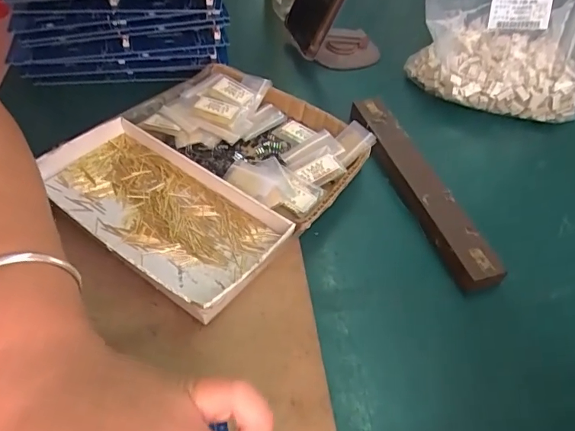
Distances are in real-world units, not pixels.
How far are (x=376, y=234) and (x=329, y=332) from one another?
0.09 metres

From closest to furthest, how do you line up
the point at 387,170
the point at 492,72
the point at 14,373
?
the point at 14,373 < the point at 387,170 < the point at 492,72

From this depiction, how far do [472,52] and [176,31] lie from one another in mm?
293

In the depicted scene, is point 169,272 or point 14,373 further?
point 169,272

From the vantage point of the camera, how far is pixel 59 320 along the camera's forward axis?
0.669ft

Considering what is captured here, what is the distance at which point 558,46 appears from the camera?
406 mm

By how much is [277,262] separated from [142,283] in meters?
0.09

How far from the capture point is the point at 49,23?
1.340 feet

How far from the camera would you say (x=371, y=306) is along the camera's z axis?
0.30 meters

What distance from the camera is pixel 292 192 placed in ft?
1.11

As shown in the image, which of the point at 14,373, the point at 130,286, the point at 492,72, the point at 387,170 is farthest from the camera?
the point at 492,72

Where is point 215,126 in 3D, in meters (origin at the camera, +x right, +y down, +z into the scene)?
(-0.061, -0.076, 0.380)

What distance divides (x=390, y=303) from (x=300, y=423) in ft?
0.33

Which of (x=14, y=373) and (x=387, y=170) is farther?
(x=387, y=170)

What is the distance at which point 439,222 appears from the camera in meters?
0.34

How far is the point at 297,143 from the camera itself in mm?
387

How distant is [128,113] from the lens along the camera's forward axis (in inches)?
15.28

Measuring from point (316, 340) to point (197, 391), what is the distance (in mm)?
113

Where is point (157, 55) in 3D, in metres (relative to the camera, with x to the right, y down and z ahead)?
(-0.129, -0.159, 0.445)

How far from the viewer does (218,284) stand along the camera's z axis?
0.30 meters

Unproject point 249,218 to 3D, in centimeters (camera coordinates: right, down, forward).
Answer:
(-2.8, 0.2, 33.7)

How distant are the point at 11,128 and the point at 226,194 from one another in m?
0.15
